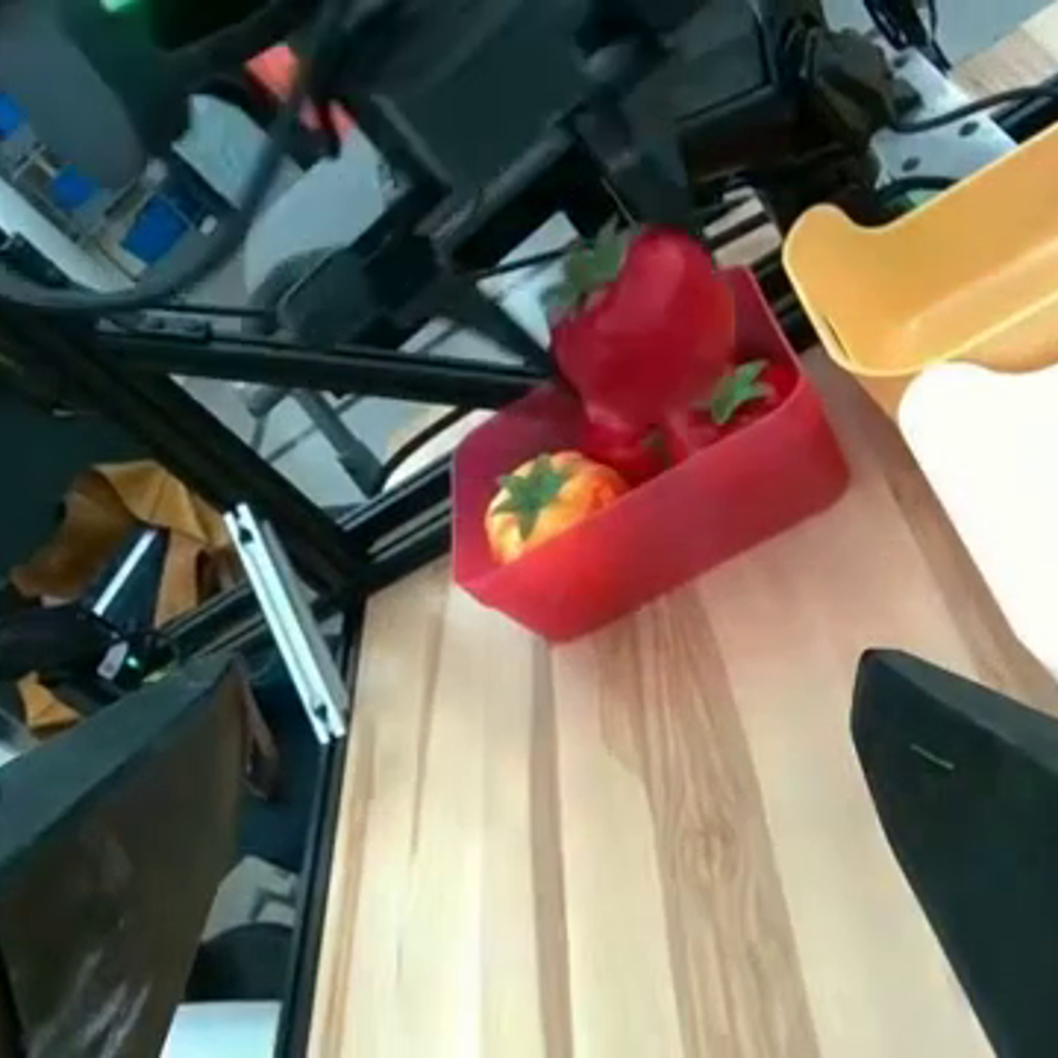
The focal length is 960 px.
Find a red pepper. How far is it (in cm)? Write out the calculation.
Pixel: (645, 298)
Edge pixels: (592, 241), (689, 403)
Size in pixels = sqrt((689 - 592)^2 + (403 - 241)^2) = 189 px
Real size ≈ 6.7 cm
Distance = focal length * real size / size in pixels = 960 * 6.7 / 189 = 34.0 cm
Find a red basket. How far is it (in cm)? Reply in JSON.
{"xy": [756, 483], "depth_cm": 41.6}
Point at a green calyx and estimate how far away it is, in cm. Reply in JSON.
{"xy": [533, 486], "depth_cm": 47.2}
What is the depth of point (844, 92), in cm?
41.9
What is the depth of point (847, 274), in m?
0.446
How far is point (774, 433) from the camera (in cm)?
39.8
